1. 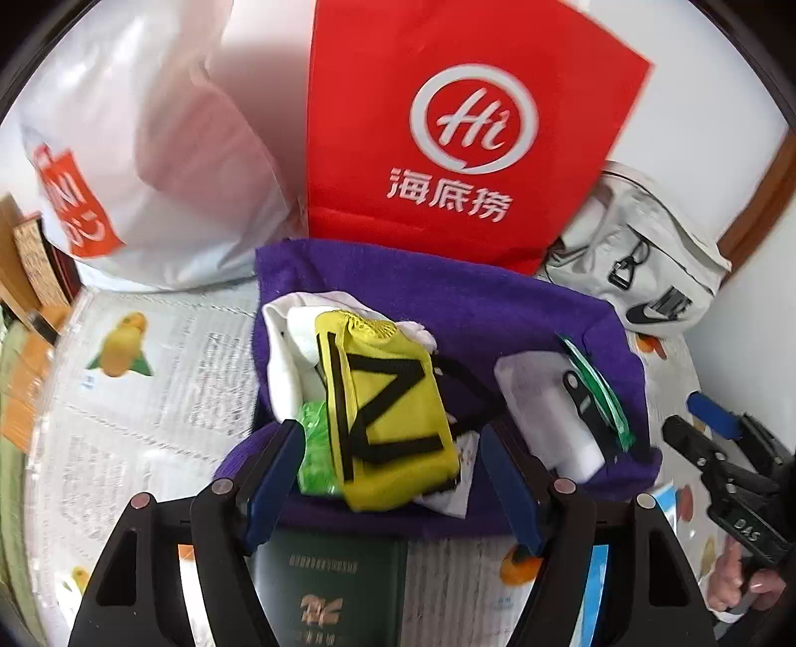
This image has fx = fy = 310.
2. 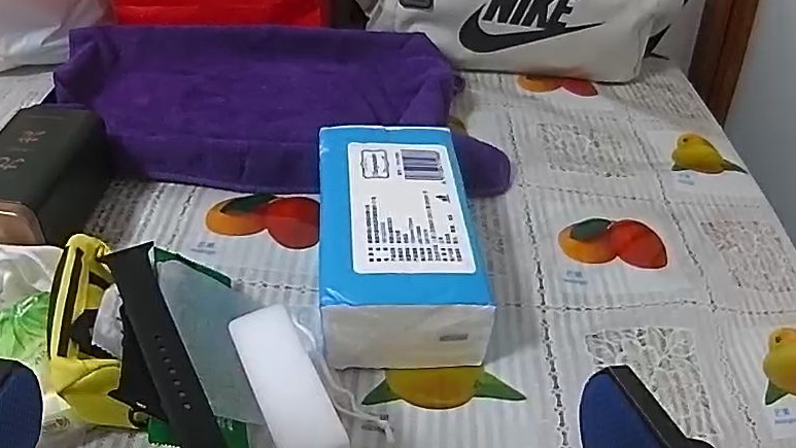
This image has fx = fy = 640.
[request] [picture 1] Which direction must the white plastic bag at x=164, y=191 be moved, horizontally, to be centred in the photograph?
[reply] right
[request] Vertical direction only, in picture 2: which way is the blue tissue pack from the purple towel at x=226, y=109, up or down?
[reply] down
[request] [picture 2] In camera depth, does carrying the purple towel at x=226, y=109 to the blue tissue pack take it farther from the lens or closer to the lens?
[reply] closer
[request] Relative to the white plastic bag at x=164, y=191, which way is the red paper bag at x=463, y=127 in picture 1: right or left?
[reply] right
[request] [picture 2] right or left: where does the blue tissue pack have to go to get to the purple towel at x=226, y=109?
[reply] left
